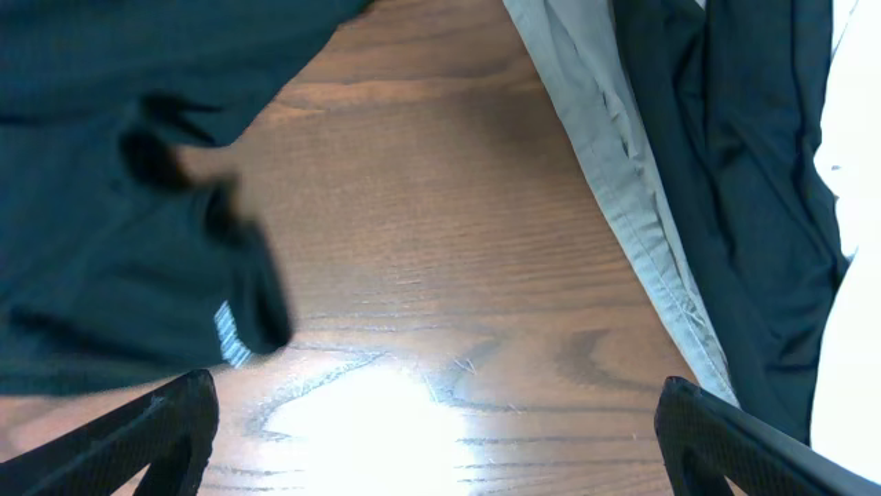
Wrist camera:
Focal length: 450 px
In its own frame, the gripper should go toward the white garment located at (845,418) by 0.25m to the right and 0.13m down.
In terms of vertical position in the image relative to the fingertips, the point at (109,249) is further up.
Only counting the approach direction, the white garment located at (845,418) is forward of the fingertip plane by 0.13m.
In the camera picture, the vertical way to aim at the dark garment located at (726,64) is up.
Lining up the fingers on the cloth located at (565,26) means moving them 0.09m to the right and 0.08m up.
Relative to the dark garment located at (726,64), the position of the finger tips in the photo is lower.
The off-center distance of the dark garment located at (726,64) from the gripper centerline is 0.20m to the right.
